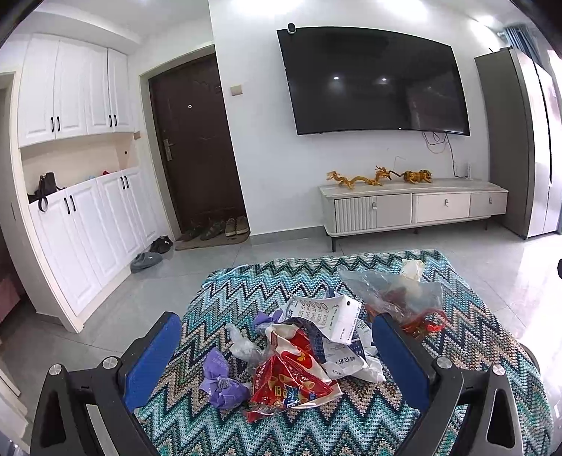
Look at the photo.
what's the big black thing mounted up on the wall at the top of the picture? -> a flat-screen tv
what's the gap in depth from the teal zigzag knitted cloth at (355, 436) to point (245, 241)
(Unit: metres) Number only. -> 1.81
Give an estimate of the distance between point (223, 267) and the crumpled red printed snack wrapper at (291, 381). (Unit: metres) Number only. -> 1.51
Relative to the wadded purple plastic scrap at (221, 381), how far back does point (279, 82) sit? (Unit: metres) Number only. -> 1.20
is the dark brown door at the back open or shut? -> the dark brown door is shut.
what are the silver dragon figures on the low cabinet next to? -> the dragon figures are gold, not silver; they're below the tv
